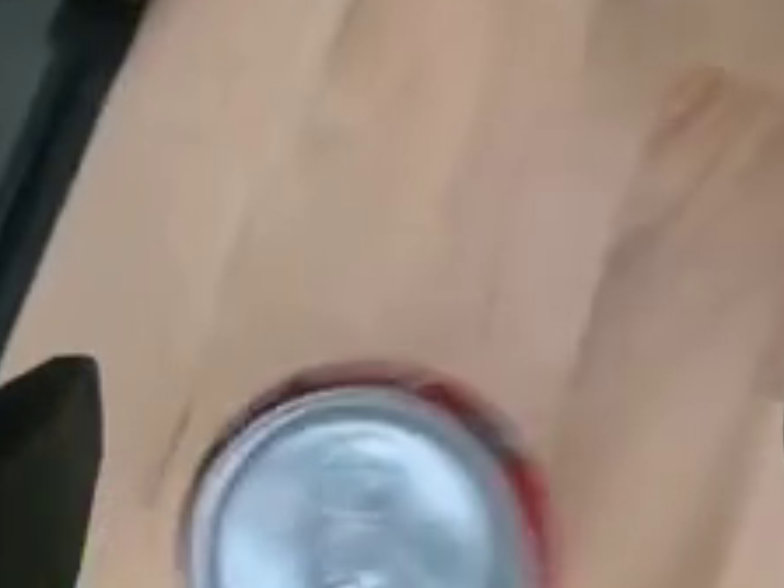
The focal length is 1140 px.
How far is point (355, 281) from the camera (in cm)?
31.1
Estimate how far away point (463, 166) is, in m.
0.315
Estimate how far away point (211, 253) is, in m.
0.317
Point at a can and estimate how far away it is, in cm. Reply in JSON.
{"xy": [365, 523], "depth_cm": 18.1}
